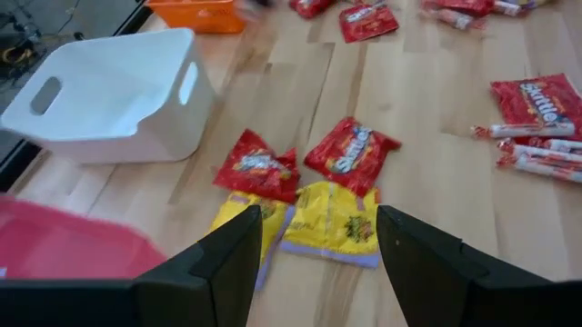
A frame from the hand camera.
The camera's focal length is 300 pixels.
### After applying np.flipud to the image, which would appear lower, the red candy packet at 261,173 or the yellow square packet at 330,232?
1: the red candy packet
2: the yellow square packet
1

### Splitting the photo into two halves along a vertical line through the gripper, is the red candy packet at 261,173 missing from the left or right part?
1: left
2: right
2

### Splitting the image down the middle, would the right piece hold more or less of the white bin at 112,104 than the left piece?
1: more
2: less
2

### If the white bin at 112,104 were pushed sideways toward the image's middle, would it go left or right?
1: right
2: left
1

